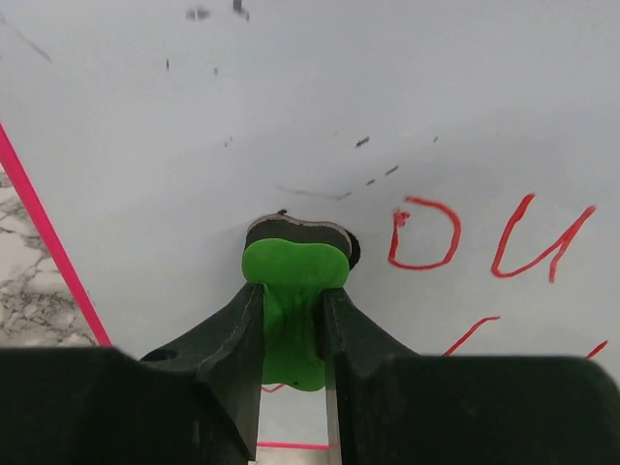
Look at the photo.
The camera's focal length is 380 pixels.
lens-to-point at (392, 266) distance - 152 mm
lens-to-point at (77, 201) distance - 137 mm
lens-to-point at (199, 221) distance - 140 mm
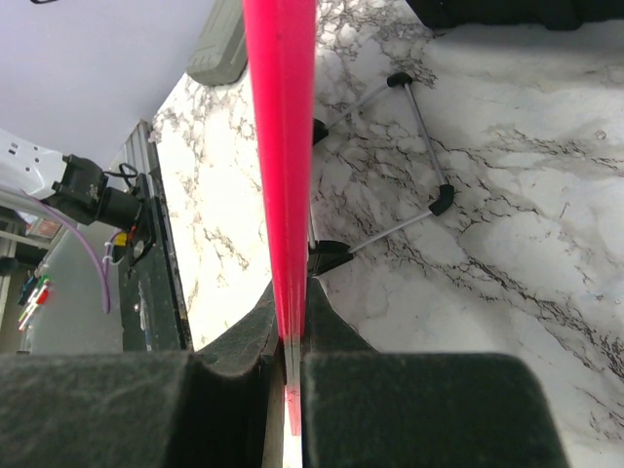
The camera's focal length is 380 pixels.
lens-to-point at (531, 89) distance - 273 mm
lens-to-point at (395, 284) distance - 297 mm
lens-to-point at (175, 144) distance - 682 mm
